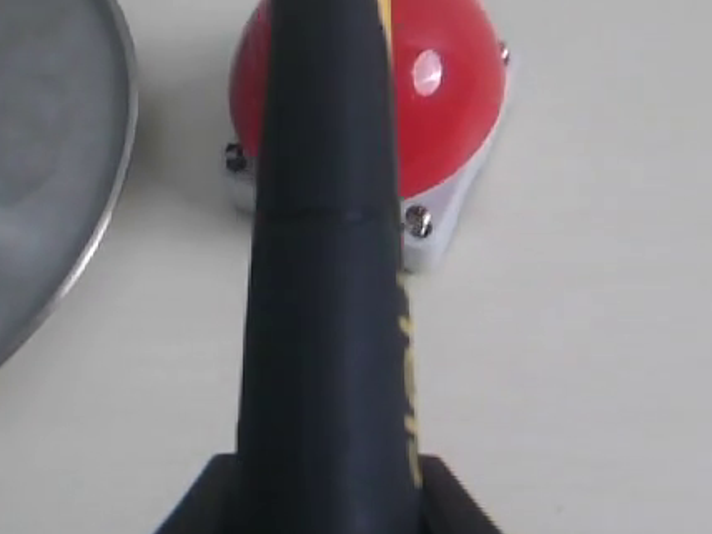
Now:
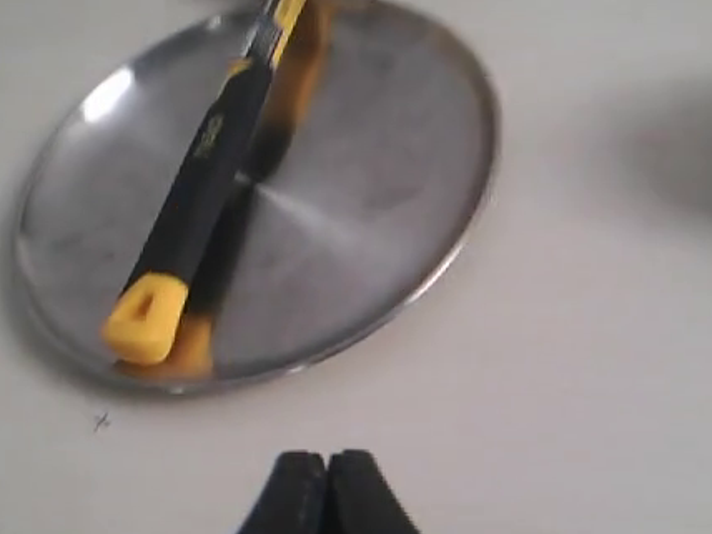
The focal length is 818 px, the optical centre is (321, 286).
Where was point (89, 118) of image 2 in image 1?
out of view
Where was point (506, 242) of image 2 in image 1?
[151, 240]
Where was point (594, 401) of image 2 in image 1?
hidden
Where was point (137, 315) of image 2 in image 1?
out of view
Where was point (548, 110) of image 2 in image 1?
[205, 60]
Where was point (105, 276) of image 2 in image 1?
out of view
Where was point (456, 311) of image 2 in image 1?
[91, 336]
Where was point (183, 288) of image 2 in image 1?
out of view
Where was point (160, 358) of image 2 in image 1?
out of view
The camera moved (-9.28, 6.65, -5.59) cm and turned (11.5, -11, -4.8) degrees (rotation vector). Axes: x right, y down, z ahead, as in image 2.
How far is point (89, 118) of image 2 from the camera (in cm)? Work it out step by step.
Match in image 1: out of view, so can't triangulate
Depth ≈ 49.5 cm
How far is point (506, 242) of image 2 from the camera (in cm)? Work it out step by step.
Match in image 1: (151, 240)
Lens distortion: small
With the camera's turn undone = (151, 240) rotated by (-11.5, 11, 4.8) degrees = (308, 397)
Parallax in x = 308 - 506 = -198 px
Pixels from centre = 308 - 321 = -13 px
Depth = (focal length · move right - pixels from centre · move ahead) / parallax = (818 · (-9.28) - (-13) · (-5.59)) / (-198) = (-7591.04 - 72.67) / (-198) = -7663.71 / (-198) = 38.7 cm
